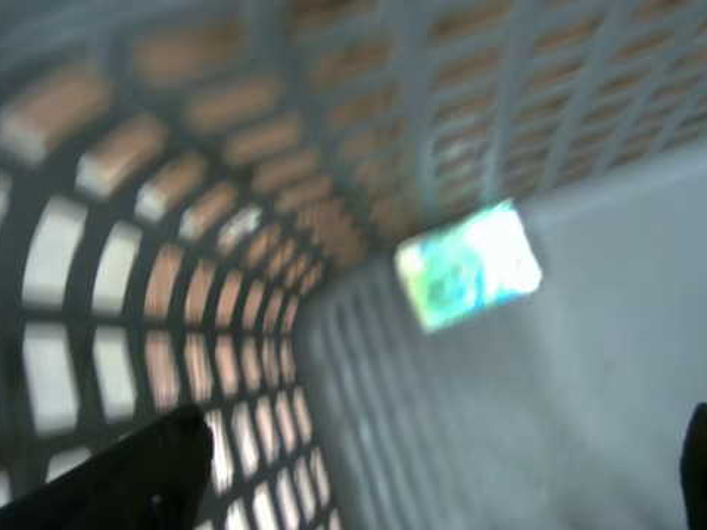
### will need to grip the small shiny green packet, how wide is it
5.1 centimetres

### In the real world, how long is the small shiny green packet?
7.8 centimetres

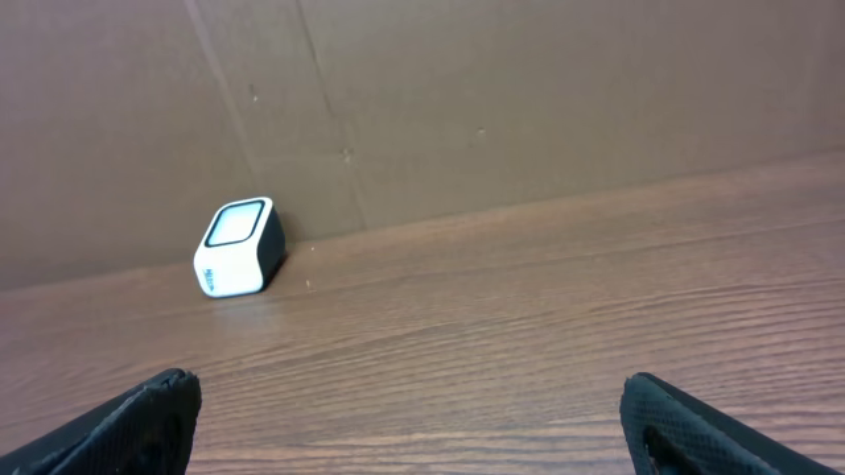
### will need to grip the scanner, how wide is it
12.0 centimetres

